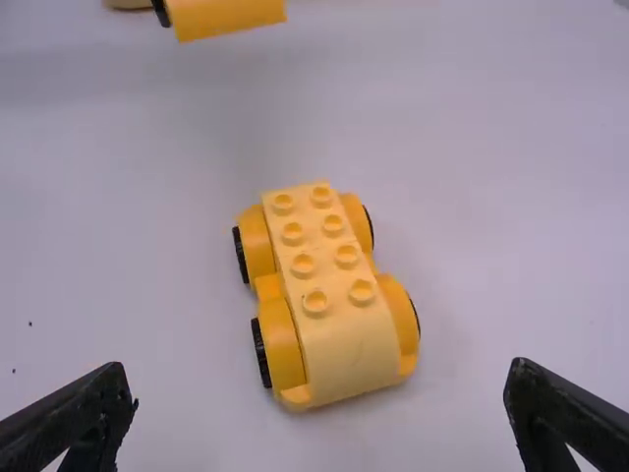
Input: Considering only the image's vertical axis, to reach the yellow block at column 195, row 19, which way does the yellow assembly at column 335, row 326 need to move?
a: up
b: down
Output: a
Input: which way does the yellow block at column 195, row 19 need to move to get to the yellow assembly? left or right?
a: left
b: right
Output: b
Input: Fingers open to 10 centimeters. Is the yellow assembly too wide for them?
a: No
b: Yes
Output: a
